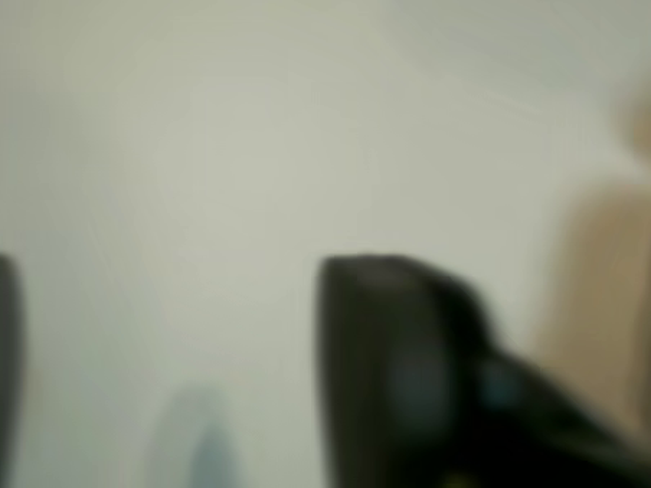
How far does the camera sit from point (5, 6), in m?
The depth is 0.219m.
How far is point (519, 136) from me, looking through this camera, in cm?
21.1cm.
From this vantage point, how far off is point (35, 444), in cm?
Around 20.2cm.
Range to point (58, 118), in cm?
The camera is 21.6cm from point (58, 118).
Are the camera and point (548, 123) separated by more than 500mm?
no
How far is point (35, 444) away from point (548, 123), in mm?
Looks like 157mm.
